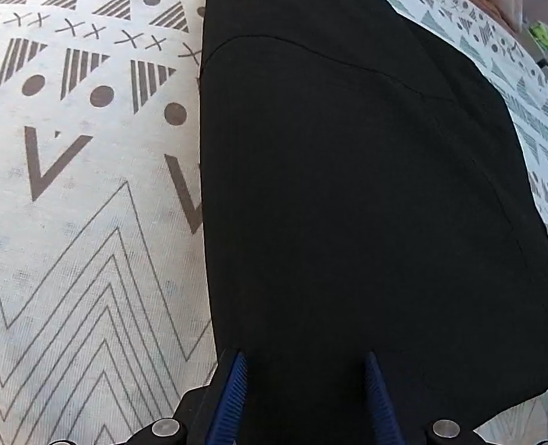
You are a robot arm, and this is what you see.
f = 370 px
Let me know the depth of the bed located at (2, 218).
13.2 centimeters from the camera.
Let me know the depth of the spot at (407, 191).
18.7 centimeters from the camera.
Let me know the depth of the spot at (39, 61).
17.4 centimeters from the camera.
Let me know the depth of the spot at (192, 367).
14.3 centimeters from the camera.
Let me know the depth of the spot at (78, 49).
18.9 centimeters from the camera.
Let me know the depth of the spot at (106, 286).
14.3 centimeters from the camera.
